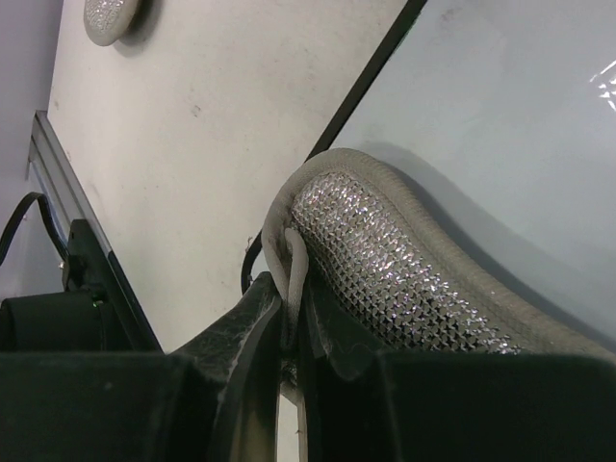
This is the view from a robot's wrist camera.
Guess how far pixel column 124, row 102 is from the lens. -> Around 28.7 centimeters.
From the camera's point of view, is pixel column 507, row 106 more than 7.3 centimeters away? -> Yes
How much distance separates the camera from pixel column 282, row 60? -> It's roughly 17.0 centimeters from the lens.
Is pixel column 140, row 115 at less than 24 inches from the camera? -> Yes
